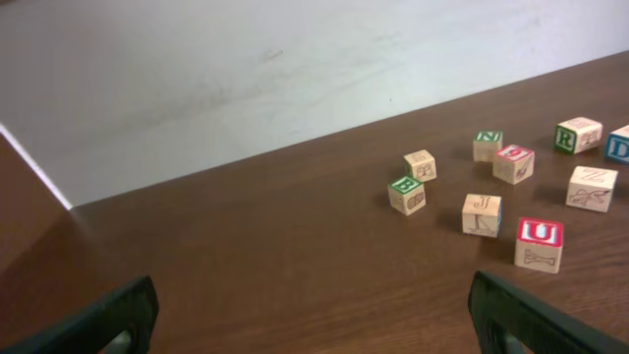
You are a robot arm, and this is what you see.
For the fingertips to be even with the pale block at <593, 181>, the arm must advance 19.1 centimetres.
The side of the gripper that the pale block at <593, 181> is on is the right.
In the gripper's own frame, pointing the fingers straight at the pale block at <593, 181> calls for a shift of 25.8 centimetres to the right and 5.9 centimetres down.
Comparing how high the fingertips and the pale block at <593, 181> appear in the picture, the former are lower.
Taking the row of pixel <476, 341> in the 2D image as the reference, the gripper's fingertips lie above it.
